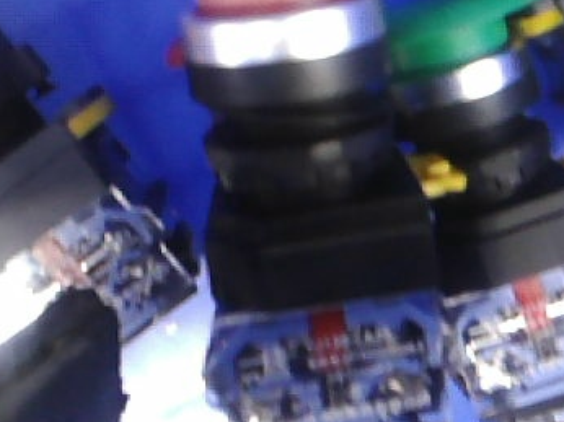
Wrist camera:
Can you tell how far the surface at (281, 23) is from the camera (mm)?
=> 98 millimeters
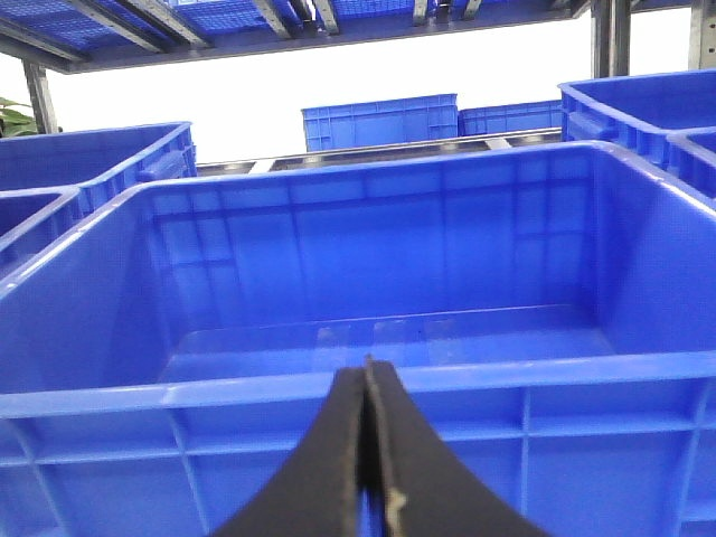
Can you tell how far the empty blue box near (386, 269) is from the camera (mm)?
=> 532 millimeters
